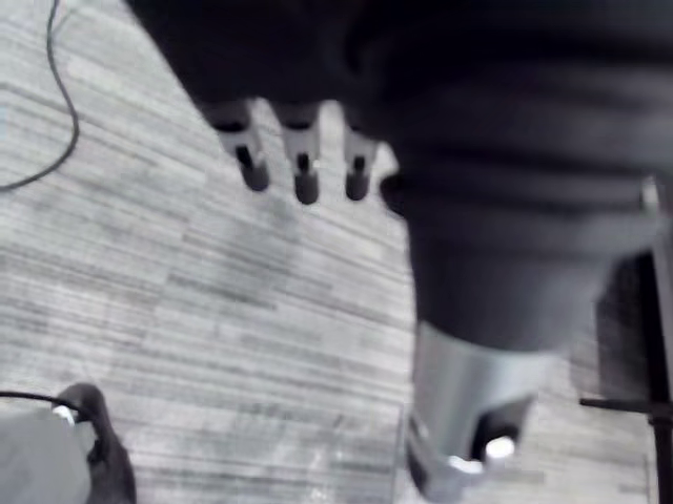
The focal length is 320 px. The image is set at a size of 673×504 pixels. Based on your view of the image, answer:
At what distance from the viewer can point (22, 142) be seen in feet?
1.510

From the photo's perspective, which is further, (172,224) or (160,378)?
(172,224)

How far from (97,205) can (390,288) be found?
540mm

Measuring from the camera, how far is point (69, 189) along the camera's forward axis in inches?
18.67

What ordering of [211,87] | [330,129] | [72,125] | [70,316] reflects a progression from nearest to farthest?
[211,87] < [70,316] < [72,125] < [330,129]

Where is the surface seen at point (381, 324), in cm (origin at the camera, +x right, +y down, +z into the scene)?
(7.3, 13.5, 66.2)

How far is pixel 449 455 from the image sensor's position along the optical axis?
7.7 cm

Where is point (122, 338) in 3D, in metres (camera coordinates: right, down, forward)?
(-0.323, 0.114, 0.461)

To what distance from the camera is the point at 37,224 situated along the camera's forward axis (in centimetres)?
44.8

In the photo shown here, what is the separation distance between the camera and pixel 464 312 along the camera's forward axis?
0.061 m

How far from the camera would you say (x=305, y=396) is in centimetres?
55.6

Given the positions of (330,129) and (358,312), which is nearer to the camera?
(358,312)

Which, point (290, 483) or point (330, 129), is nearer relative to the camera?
point (290, 483)

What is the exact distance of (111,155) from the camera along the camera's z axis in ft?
1.670

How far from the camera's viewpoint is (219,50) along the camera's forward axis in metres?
0.072

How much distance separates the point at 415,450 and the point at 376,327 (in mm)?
578

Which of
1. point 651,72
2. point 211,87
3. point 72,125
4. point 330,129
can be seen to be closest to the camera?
point 651,72

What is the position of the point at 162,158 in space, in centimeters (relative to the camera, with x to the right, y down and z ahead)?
(-31.2, -17.4, 54.3)

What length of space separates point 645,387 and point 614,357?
0.571 feet

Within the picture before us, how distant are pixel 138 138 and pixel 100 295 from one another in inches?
10.42

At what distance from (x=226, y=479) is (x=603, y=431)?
1.010 meters

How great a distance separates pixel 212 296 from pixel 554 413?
2.922ft

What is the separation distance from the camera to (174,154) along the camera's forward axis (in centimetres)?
55.3
